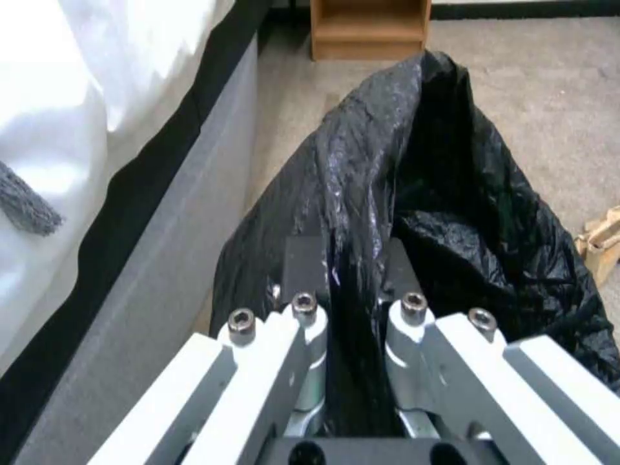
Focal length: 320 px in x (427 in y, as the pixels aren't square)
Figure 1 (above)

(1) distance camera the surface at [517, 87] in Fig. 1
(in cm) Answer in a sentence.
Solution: The surface at [517, 87] in Fig. 1 appears at a camera distance of 95.2 centimetres.
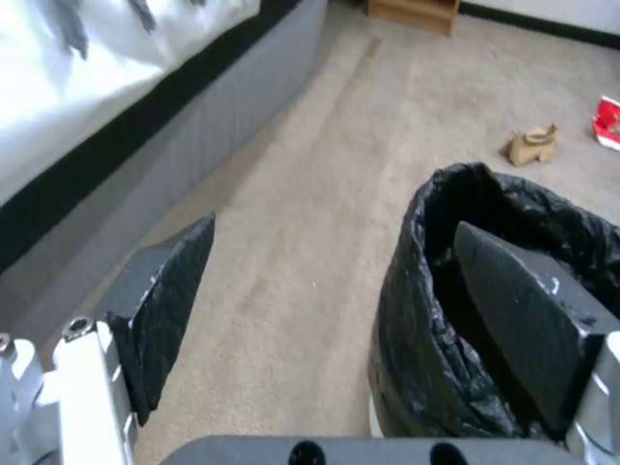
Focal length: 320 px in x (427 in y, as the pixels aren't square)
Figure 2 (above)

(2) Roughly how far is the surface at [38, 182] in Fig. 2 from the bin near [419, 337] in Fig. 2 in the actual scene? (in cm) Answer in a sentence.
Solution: A straight line from the surface at [38, 182] in Fig. 2 to the bin near [419, 337] in Fig. 2 would be 41.4 centimetres long.
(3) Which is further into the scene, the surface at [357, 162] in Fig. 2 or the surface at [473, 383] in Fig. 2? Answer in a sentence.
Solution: Measured from the camera, the farther of the surface at [357, 162] in Fig. 2 and the surface at [473, 383] in Fig. 2 is the surface at [357, 162] in Fig. 2.
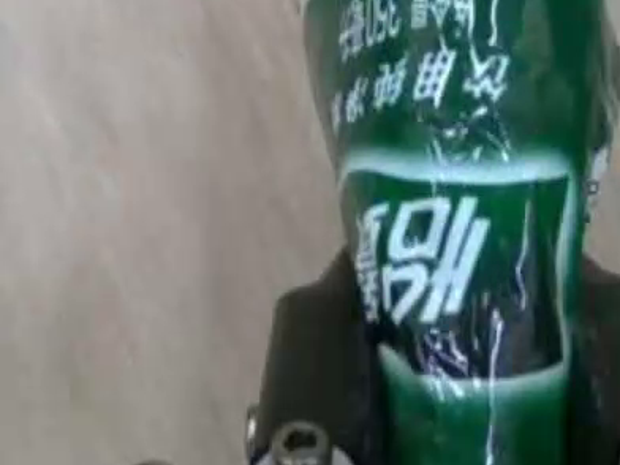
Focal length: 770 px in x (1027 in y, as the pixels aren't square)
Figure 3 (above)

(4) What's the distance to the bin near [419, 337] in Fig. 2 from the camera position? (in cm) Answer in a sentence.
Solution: The estimated depth of the bin near [419, 337] in Fig. 2 from the camera is 24.4 centimetres.
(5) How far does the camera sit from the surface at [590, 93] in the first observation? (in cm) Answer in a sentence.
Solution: The distance between the lens and the surface at [590, 93] in the first observation is 90.3 centimetres.
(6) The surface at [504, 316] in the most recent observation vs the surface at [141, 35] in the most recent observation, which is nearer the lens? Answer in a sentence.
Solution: Of the surface at [504, 316] in the most recent observation and the surface at [141, 35] in the most recent observation, nearest the camera position is the surface at [504, 316] in the most recent observation.
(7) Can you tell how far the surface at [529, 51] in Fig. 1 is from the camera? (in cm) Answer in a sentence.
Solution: The photo places the surface at [529, 51] in Fig. 1 at a depth of 107.6 centimetres.
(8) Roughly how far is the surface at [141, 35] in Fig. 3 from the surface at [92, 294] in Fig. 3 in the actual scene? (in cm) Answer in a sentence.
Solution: The segment joining the surface at [141, 35] in Fig. 3 and the surface at [92, 294] in Fig. 3 has a length of 5.2 centimetres.
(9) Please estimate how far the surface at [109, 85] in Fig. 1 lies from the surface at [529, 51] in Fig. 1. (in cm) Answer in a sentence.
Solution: The estimated distance from the surface at [529, 51] in Fig. 1 to the surface at [109, 85] in Fig. 1 is 128.6 centimetres.
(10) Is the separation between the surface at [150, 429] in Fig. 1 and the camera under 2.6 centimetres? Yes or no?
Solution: no
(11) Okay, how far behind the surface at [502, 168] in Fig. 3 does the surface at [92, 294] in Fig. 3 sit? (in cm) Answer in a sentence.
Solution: With the surface at [502, 168] in Fig. 3 set to zero depth, the surface at [92, 294] in Fig. 3 sits at 8.1 centimetres.
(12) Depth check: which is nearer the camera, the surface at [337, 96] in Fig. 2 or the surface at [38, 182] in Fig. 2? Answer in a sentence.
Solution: Comparing the surface at [337, 96] in Fig. 2 and the surface at [38, 182] in Fig. 2, the smaller distance from the camera belongs to the surface at [38, 182] in Fig. 2.
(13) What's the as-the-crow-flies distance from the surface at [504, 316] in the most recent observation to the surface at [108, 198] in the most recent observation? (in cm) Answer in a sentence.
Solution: A string stretched from the surface at [504, 316] in the most recent observation to the surface at [108, 198] in the most recent observation would measure 11.5 centimetres.
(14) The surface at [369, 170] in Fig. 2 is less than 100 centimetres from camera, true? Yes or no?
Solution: yes
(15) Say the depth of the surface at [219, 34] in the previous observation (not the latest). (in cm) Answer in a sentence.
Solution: The z-distance from the camera to the surface at [219, 34] in the previous observation (not the latest) is 55.9 centimetres.
